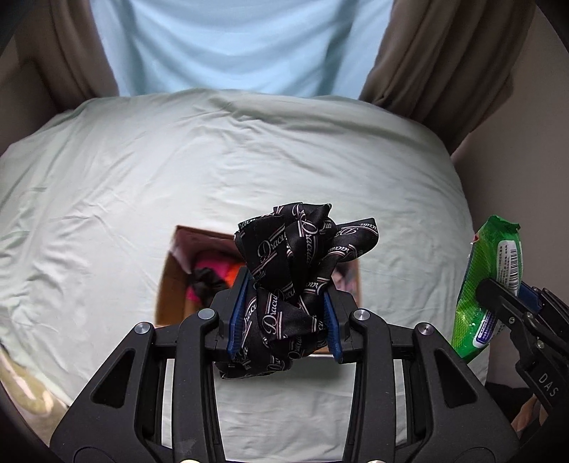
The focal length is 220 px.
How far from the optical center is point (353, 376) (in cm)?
34.1

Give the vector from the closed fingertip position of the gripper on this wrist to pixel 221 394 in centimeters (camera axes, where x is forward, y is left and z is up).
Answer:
(17.0, 11.4, -28.7)

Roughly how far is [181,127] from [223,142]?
16.5cm

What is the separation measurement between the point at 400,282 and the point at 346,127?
1.578 ft

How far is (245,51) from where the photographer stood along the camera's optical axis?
0.650 m

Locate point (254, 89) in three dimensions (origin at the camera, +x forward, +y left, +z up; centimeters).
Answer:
(79.9, 12.0, 54.9)

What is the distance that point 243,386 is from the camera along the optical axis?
1.032ft

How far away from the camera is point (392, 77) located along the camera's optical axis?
571 mm

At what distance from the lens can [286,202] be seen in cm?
51.1

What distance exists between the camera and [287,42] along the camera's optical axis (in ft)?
2.048

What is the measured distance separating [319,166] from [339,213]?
0.483 ft

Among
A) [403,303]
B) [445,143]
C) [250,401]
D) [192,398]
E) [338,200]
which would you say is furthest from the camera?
[445,143]

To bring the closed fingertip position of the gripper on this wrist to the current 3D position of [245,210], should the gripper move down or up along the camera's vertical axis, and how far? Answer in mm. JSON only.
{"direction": "up", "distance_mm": 57}

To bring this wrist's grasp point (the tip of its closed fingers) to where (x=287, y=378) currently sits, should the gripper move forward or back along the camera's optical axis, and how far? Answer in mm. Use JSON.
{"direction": "forward", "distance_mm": 201}

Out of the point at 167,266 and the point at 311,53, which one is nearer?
the point at 167,266

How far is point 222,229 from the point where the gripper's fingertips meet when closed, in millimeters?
354

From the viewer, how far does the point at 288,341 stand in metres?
0.087

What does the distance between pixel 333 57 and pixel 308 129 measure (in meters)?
0.394

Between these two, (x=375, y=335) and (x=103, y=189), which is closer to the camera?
(x=375, y=335)

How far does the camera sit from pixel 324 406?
307 millimetres

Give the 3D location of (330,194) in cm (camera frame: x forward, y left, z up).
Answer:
(53.8, -11.7, 6.4)

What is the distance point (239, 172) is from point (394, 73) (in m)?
0.621

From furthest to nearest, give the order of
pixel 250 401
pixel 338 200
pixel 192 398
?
pixel 338 200 > pixel 250 401 > pixel 192 398

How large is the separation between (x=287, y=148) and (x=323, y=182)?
0.141 metres

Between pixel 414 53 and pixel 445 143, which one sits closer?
pixel 414 53

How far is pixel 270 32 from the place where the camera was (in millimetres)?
584

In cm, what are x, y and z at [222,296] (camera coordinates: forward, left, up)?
(9.3, 2.8, -3.4)
